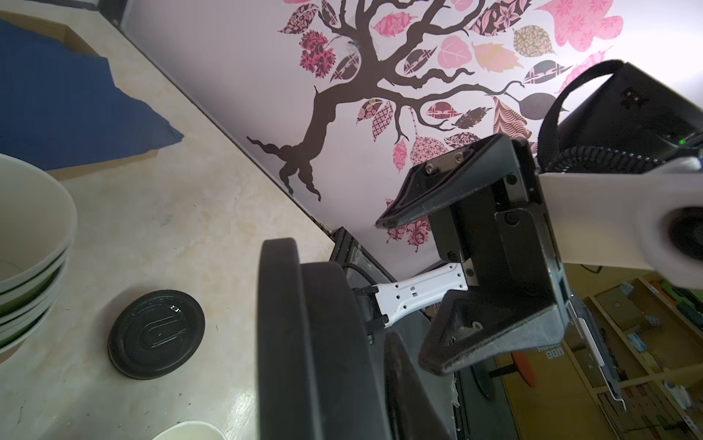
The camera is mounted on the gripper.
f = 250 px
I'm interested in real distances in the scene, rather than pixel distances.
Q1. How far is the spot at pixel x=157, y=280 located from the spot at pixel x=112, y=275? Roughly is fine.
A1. ~47 mm

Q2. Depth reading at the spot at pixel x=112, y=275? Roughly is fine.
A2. ~313 mm

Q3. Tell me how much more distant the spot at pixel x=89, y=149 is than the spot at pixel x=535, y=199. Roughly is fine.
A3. ~164 mm

